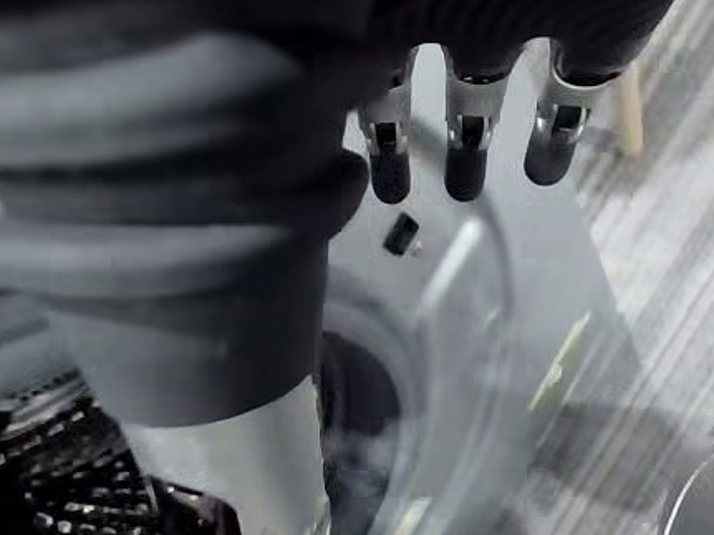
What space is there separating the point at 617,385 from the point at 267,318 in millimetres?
544

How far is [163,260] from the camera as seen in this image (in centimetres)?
5.9

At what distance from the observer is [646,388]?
49.3 centimetres

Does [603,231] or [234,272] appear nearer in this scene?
[234,272]

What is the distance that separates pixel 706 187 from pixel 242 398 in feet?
2.041

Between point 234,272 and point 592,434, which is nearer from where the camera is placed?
point 234,272

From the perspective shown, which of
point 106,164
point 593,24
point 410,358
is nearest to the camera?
point 106,164

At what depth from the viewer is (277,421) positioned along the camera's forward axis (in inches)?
2.99

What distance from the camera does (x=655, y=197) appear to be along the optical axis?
0.558 metres

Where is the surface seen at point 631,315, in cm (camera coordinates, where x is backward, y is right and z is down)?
(-52.6, 30.4, 5.3)

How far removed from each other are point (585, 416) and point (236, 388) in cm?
54.0

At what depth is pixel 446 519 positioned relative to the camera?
344 millimetres

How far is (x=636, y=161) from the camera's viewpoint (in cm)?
58.5

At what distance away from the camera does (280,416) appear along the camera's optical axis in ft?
0.250

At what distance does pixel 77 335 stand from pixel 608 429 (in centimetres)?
55.3

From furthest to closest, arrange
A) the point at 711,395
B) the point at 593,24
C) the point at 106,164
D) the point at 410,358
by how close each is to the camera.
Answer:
the point at 711,395, the point at 410,358, the point at 593,24, the point at 106,164

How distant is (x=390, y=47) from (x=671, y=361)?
1.785ft

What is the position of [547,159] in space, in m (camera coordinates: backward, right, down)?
(-0.161, 0.062, -0.035)

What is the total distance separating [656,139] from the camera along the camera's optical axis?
0.582m

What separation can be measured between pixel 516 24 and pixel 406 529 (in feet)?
1.029

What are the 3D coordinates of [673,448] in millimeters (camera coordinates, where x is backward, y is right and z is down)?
(-463, 316, 181)

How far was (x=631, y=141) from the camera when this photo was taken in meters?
0.588

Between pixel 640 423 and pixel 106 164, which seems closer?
pixel 106 164
